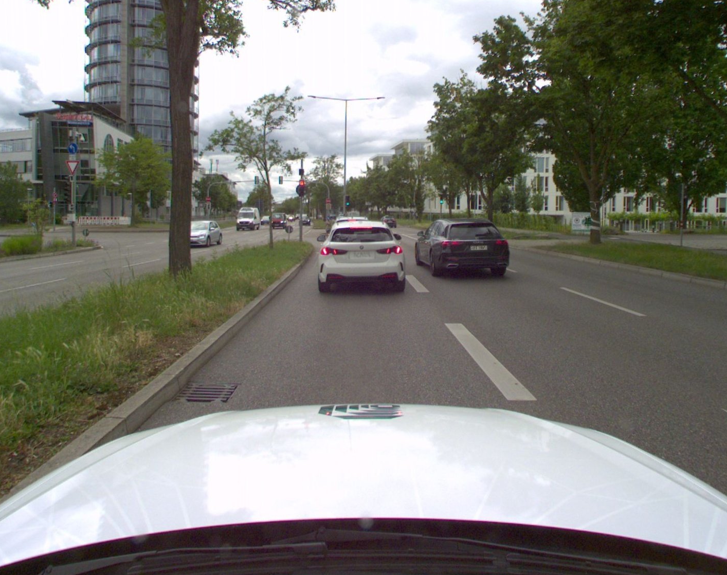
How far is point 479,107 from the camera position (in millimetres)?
20460

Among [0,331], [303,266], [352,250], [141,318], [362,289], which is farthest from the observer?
[303,266]

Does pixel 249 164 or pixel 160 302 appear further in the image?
pixel 249 164

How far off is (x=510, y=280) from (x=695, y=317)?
14.8 ft

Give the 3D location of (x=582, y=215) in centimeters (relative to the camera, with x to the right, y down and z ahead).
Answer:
(1451, -476, 3308)

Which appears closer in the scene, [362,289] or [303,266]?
[362,289]

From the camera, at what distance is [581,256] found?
16477 mm

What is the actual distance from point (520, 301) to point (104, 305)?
6.60m

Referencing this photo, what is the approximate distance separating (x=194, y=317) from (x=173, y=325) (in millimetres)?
364

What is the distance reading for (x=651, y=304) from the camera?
8728 mm

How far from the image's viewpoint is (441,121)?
3387cm

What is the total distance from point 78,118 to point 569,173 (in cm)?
6325

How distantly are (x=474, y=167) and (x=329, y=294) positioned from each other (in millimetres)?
27132

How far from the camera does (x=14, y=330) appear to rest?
5456 millimetres

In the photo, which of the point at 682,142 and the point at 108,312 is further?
the point at 682,142

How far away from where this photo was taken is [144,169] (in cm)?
5298

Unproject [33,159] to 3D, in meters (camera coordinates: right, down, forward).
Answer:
(-45.21, -17.22, 65.42)

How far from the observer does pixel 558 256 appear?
18.3m

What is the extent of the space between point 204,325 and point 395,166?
6059cm

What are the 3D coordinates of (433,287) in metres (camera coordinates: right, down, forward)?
(1.49, -0.04, 10.89)

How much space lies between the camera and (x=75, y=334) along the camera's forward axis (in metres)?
5.66

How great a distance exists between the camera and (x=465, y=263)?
11.4 metres

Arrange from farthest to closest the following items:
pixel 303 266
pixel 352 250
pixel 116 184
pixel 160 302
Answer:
pixel 116 184 → pixel 303 266 → pixel 352 250 → pixel 160 302
